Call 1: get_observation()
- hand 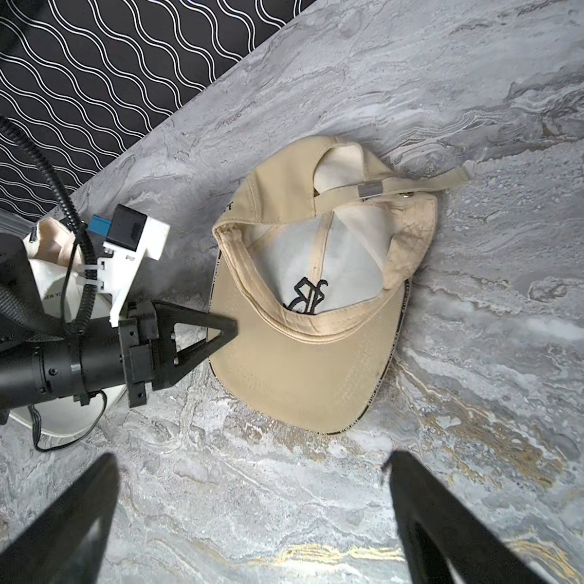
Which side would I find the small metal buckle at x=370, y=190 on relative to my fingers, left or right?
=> right
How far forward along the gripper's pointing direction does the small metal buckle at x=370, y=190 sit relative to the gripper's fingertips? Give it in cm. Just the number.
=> 23.7
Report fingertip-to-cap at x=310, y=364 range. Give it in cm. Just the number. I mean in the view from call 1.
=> 22.6
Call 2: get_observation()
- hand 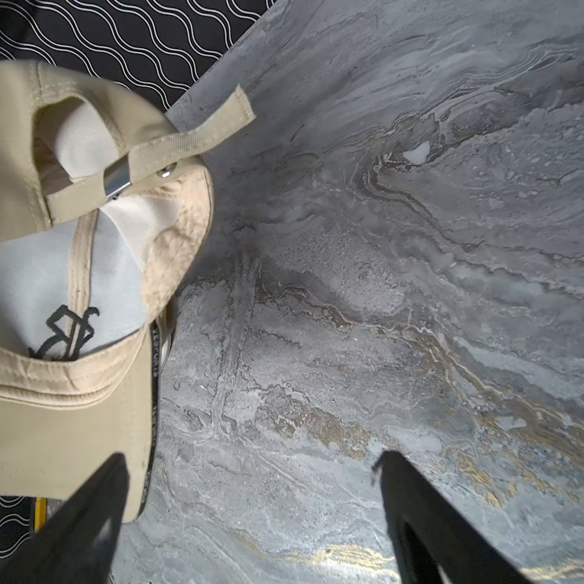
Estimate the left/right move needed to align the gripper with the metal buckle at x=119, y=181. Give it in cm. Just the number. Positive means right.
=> -7.3
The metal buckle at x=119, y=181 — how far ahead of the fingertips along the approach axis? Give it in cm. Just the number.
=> 11.0
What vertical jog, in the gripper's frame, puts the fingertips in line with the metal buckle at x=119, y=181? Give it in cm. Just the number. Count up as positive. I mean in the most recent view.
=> 5.8
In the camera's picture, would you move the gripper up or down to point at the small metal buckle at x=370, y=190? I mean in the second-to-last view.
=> up
